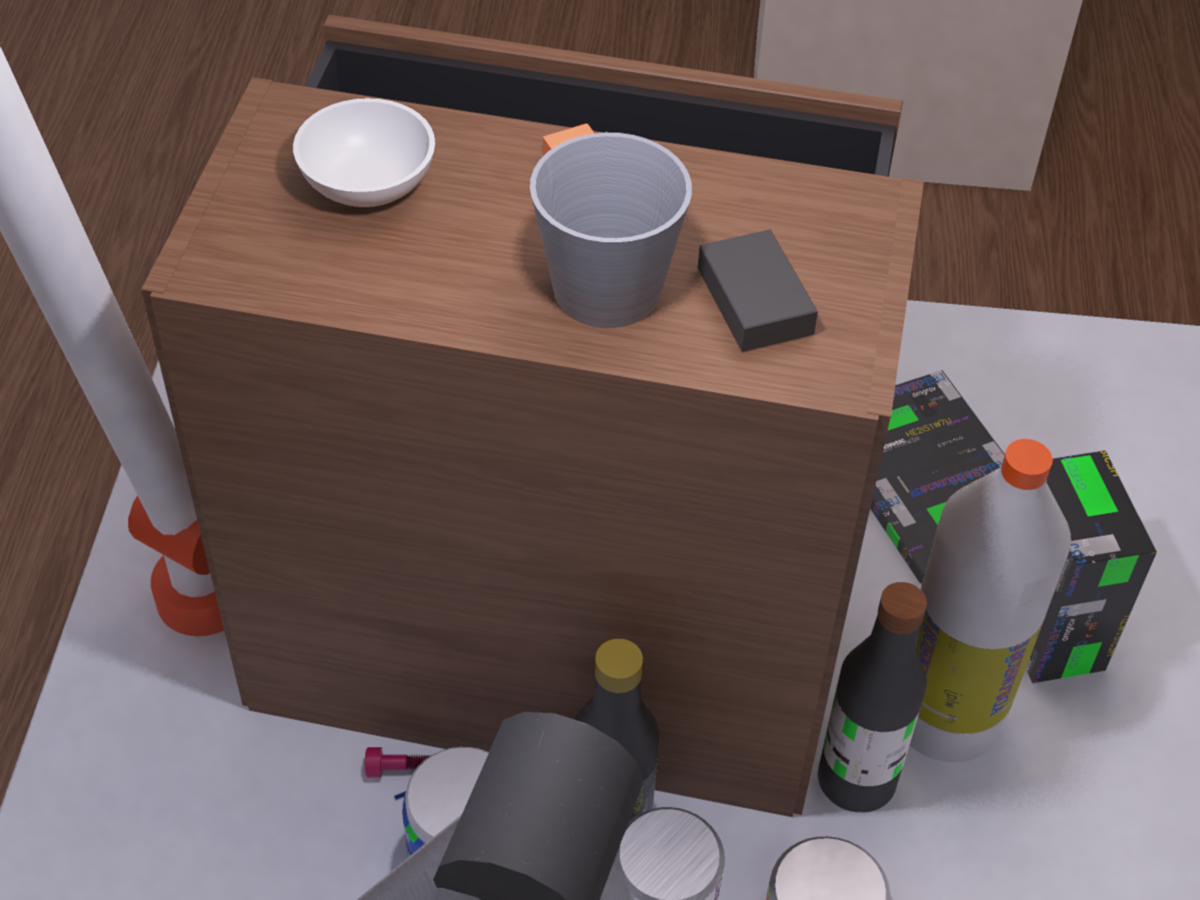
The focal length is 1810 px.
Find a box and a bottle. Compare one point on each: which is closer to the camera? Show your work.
Box: pixel (757, 290), depth ≈ 102.7 cm
Bottle: pixel (876, 706), depth ≈ 123.6 cm
Comparison: 102.7 < 123.6
Closer to the camera: box
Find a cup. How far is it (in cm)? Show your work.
Position in the image: (609, 205)
Opposite edges: (571, 316), (627, 134)
Size in the image = sqrt((627 - 571)^2 + (316 - 134)^2) = 190 px
Physical size ≈ 10.7 cm
Distance = focal length * physical size / size in the image = 1810 * 10.7 / 190 = 101.9 cm
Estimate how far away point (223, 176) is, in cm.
110.8
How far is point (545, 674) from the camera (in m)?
1.262
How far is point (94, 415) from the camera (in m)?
2.398
